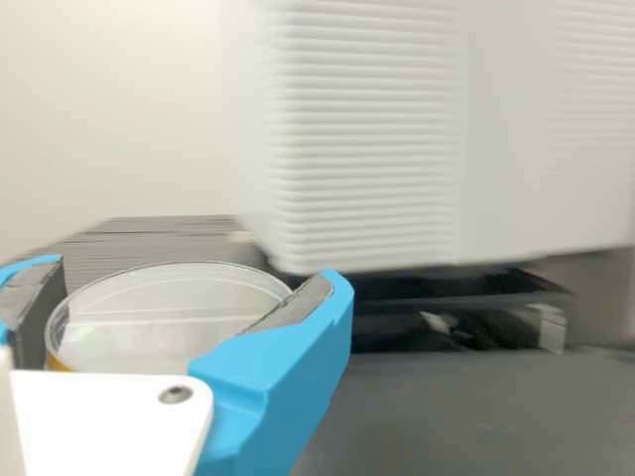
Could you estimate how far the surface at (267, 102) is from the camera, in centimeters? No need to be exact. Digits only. 32
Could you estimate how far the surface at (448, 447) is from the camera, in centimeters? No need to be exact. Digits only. 20
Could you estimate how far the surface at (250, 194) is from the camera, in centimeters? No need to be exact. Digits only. 47
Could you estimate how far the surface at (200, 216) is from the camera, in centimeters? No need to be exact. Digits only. 93
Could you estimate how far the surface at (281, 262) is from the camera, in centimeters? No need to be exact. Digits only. 34
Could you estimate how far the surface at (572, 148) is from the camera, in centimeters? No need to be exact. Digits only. 34
